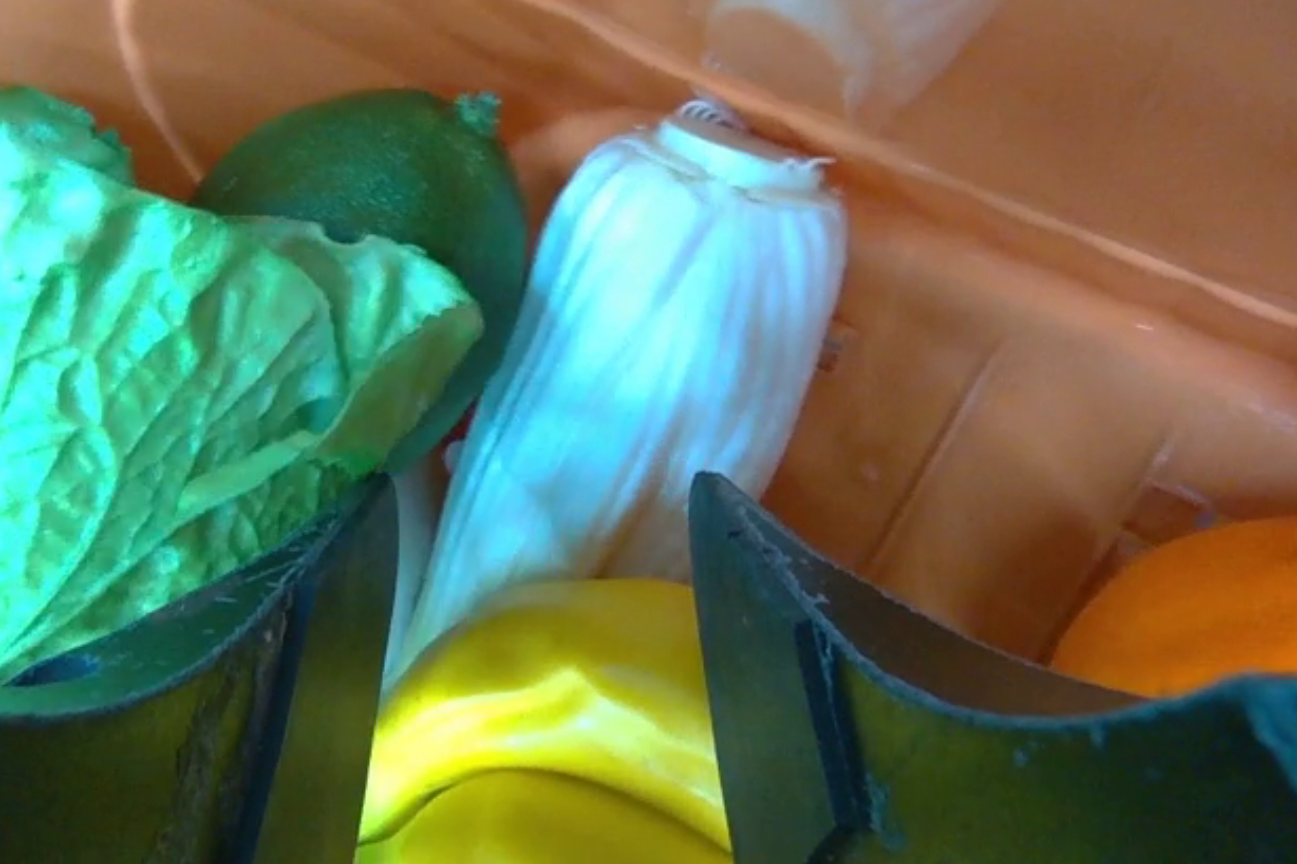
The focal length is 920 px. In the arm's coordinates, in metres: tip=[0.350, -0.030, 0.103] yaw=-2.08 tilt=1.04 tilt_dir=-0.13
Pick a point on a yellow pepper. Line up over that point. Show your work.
Yellow pepper: at (546, 717)
Going straight down, the gripper lands at: (567, 489)
Gap right in the picture ≈ 0.008 m (measured parallel to the ground, though from here the point appears left of the landing spot)
Gap up in the picture ≈ -0.031 m
Picture right, in the arm's axes = (cos(yaw), sin(yaw)) = (cos(-2.08), sin(-2.08)) = (-0.487, -0.873)
Picture up, in the arm's axes = (-sin(yaw), cos(yaw)) = (0.873, -0.487)
Move = gap right · picture right + gap up · picture up = 0.008 · (-0.487, -0.873) + (-0.031) · (0.873, -0.487) = (-0.031, 0.008) m
Goal = tip + move = (0.350, -0.030) + (-0.031, 0.008) = (0.319, -0.022) m
Length of the move = √((-0.031)² + 0.008²) = 0.032 m
Lined up to begin with (within 0.02 m)? 0.032 ≥ 0.02, so no
